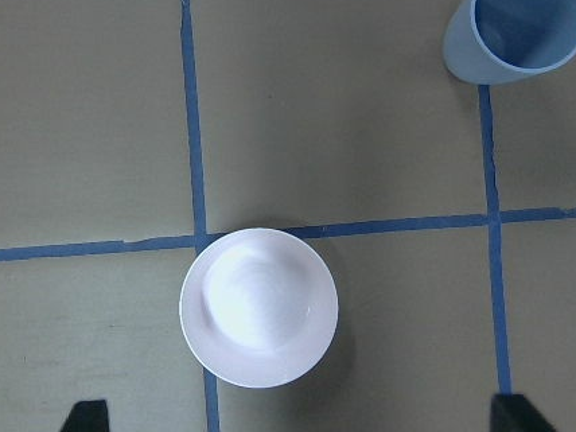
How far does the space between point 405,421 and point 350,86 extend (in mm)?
278

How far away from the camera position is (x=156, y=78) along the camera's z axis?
50.6 centimetres

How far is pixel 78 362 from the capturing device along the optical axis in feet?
1.671

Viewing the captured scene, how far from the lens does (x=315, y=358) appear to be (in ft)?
1.557

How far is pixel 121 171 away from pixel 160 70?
9.0 centimetres

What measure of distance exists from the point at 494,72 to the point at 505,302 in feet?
0.630

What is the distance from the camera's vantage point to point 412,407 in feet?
1.719

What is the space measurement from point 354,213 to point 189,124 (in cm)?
15.5

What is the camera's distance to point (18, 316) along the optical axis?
506mm

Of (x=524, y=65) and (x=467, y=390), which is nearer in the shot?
(x=524, y=65)

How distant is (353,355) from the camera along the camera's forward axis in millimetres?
520

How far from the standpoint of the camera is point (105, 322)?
0.510m

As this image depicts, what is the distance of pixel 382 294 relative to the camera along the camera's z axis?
52.0 cm

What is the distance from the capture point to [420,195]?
0.520 meters

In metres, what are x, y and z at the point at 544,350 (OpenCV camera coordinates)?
(0.208, 0.109, 0.528)

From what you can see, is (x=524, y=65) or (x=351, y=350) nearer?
(x=524, y=65)

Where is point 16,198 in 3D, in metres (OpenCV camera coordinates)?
(-0.224, -0.014, 0.503)

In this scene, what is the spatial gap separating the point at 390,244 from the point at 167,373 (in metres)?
0.212

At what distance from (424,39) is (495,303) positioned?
0.224m

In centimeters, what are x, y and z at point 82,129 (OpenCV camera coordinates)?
(-17.0, -7.1, 50.4)
